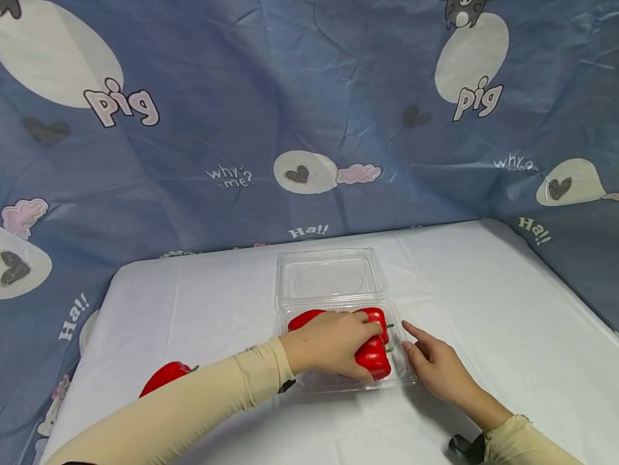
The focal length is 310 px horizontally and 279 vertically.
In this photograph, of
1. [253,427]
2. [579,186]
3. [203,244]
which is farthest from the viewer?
[203,244]

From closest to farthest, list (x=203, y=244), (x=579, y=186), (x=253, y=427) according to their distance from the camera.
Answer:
(x=253, y=427) → (x=579, y=186) → (x=203, y=244)

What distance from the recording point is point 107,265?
692 millimetres

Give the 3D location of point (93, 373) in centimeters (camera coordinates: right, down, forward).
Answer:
(-37.2, 27.0, 54.7)

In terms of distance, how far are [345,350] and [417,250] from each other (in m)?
0.44

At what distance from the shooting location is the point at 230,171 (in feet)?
1.92

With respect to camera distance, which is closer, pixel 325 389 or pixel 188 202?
pixel 325 389

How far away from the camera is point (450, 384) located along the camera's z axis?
421 mm

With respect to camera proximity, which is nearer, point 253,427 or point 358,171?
point 253,427

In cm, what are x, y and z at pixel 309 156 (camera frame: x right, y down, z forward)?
(0.1, -15.3, 56.0)

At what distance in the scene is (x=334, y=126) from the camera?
1.676 ft

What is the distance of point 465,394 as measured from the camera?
408 millimetres

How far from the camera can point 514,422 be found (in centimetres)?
37.2

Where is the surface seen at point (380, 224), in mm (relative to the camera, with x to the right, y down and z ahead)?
(180, -23, 778)

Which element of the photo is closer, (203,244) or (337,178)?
(337,178)

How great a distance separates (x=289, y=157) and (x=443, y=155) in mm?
326

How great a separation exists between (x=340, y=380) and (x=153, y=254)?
525mm

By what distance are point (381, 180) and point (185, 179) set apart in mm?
384

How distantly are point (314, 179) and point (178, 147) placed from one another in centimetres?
24.8

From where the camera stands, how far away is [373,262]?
709mm

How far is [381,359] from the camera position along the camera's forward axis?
0.46m

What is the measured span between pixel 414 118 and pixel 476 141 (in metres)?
0.17

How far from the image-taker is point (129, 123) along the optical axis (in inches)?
19.84
